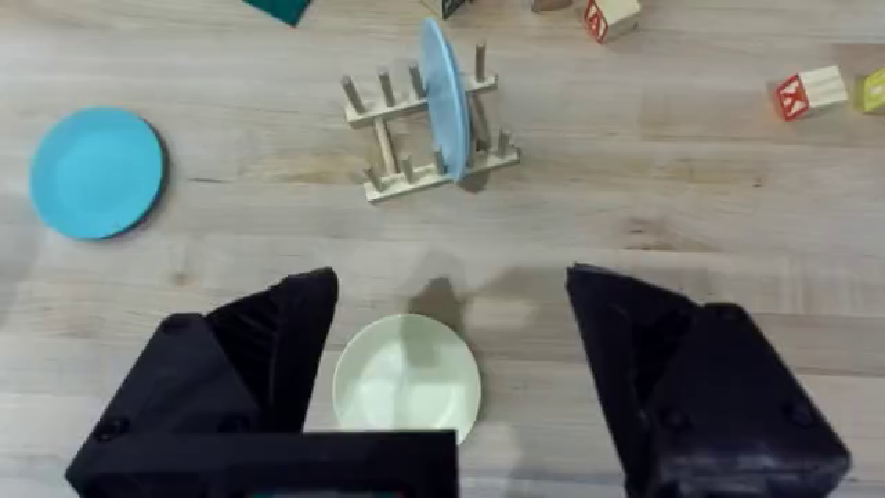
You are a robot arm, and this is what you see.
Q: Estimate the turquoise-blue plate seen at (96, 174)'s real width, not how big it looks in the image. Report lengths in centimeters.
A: That'd be about 11.9 centimeters.
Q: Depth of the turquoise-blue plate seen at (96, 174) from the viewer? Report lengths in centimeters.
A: Roughly 42.9 centimeters from the viewpoint.
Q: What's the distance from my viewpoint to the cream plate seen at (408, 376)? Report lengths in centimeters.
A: It's roughly 39.3 centimeters from the lens.
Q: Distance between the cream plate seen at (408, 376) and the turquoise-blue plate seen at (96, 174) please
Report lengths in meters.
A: I get 0.316 meters.
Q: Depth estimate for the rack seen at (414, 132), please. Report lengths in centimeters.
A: Estimated at 42.6 centimeters.
